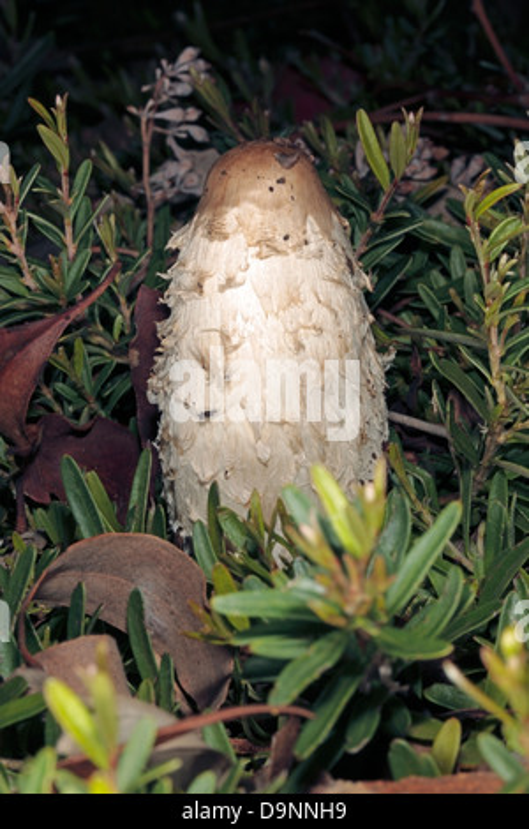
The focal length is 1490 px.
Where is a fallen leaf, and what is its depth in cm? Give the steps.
Location: (157, 595)
Edges: (74, 544), (230, 672)
Size in pixels = sqrt((230 - 74)^2 + (672 - 544)^2) = 202 px
True size ≈ 5.2 cm
Depth = focal length * true size / size in pixels = 1490 * 5.2 / 202 = 38.4 cm
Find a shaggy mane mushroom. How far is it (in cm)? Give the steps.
Location: (263, 341)
Edges: (267, 510), (277, 140)
Size in pixels = sqrt((277 - 267)^2 + (510 - 140)^2) = 370 px
True size ≈ 10.2 cm
Depth = focal length * true size / size in pixels = 1490 * 10.2 / 370 = 41.1 cm
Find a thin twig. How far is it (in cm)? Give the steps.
Location: (418, 424)
Edges: (388, 413), (448, 436)
Size in pixels = sqrt((448 - 388)^2 + (436 - 413)^2) = 64 px
True size ≈ 2.0 cm
Depth = focal length * true size / size in pixels = 1490 * 2.0 / 64 = 46.6 cm
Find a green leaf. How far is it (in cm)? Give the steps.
Location: (422, 558)
Edges: (388, 611), (459, 503)
Size in pixels = sqrt((459 - 388)^2 + (611 - 503)^2) = 129 px
True size ≈ 2.8 cm
Depth = focal length * true size / size in pixels = 1490 * 2.8 / 129 = 32.3 cm
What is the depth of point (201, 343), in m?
0.412
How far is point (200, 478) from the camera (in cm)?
42.3
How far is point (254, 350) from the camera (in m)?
0.407
